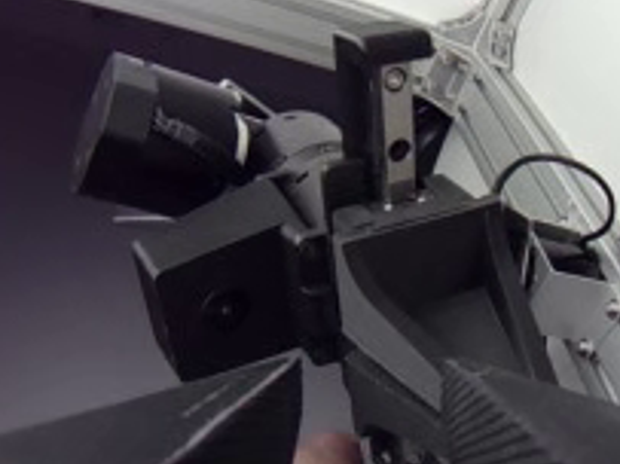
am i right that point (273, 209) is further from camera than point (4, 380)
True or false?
False.

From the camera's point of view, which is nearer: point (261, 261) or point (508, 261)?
Point (508, 261).

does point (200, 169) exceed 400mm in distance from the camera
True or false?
False.

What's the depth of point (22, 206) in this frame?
1850mm.

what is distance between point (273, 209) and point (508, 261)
76mm.

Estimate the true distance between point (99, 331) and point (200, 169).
1467mm.

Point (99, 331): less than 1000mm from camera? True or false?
False.

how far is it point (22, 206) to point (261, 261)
1824mm.

